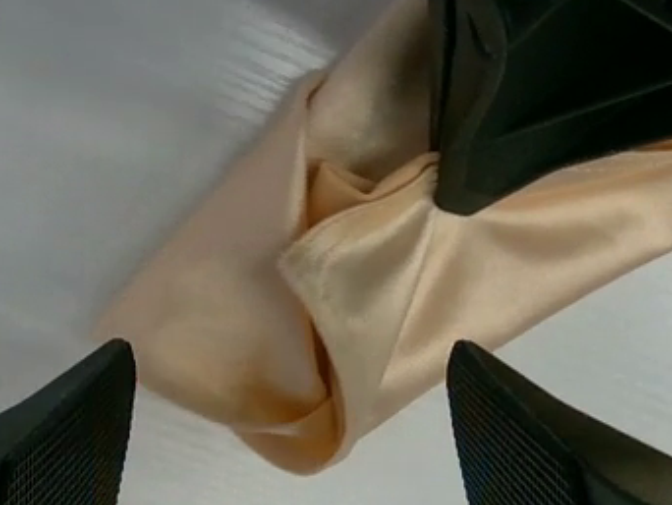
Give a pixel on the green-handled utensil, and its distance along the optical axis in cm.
not in view
